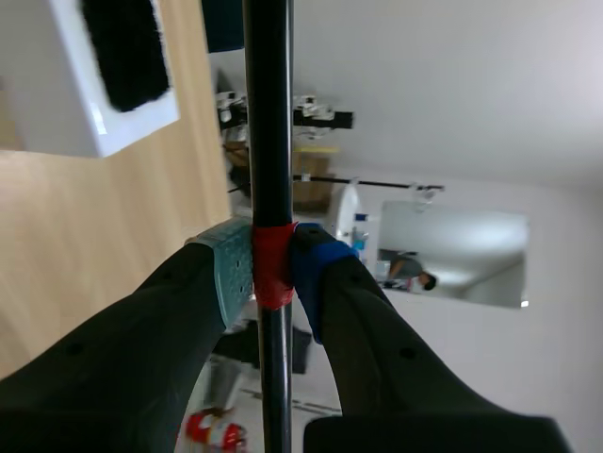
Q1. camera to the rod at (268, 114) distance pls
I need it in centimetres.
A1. 10.4 cm

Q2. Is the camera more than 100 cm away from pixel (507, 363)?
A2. yes

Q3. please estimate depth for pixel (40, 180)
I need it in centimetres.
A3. 32.7 cm

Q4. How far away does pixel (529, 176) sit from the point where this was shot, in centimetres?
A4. 242.5 cm

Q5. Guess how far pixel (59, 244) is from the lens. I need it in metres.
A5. 0.355 m

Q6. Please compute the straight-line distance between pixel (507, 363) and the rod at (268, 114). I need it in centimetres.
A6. 284.5 cm

